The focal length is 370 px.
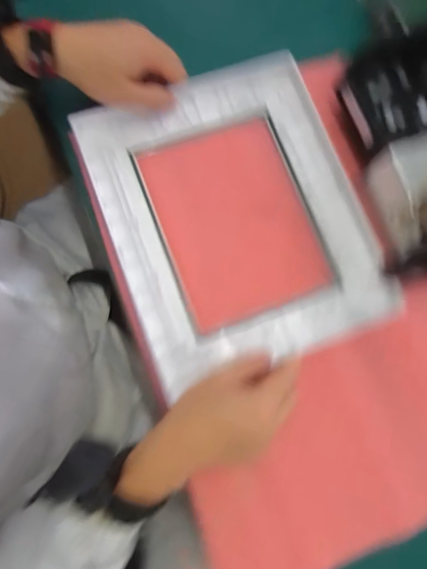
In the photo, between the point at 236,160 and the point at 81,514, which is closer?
the point at 81,514

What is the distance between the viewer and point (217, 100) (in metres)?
0.40

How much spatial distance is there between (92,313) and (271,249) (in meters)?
0.28

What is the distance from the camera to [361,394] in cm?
37.4

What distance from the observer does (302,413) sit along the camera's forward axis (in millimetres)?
380

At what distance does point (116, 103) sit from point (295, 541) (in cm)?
45.3

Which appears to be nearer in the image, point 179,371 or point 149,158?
point 179,371

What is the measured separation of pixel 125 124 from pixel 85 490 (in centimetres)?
33.6

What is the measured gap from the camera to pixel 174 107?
38.2cm

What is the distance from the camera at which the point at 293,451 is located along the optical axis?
373 millimetres

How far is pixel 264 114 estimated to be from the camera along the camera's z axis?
0.40m

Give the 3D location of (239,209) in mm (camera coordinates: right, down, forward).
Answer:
(27, -79, 388)

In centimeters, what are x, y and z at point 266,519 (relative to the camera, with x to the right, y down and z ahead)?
(5.0, 22.5, 35.0)

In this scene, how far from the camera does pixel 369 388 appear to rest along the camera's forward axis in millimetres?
373

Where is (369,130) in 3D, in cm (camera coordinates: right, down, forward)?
(15.8, -15.6, 37.1)

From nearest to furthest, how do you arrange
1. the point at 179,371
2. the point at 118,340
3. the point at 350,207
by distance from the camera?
the point at 179,371
the point at 350,207
the point at 118,340

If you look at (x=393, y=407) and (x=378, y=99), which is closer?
(x=393, y=407)

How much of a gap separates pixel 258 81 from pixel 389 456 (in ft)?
1.35

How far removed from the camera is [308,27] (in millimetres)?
485

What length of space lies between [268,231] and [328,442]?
22.5 cm

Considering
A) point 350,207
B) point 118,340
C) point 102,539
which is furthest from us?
point 118,340

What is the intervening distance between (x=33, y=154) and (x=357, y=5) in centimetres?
68.2

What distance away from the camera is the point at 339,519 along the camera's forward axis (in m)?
0.35
